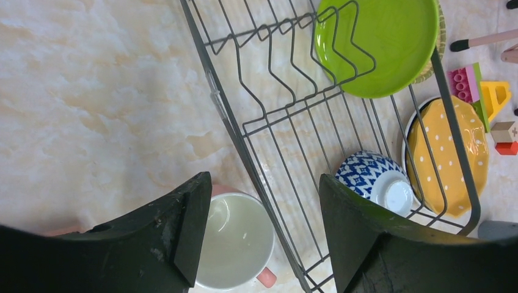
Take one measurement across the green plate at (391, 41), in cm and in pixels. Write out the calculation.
Physical size: about 14.0 cm
Opposite edges: (315, 49), (433, 49)
Apparent size = 433 - 315 = 118 px
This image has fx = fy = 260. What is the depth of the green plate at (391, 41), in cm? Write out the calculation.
Depth = focal length * physical size / apparent size = 260 * 14.0 / 118 = 30.8 cm
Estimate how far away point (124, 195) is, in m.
0.278
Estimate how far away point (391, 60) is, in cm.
29.4
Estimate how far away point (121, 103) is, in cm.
27.6
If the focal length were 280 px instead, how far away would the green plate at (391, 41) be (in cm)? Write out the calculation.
Depth = focal length * physical size / apparent size = 280 * 14.0 / 118 = 33.2 cm
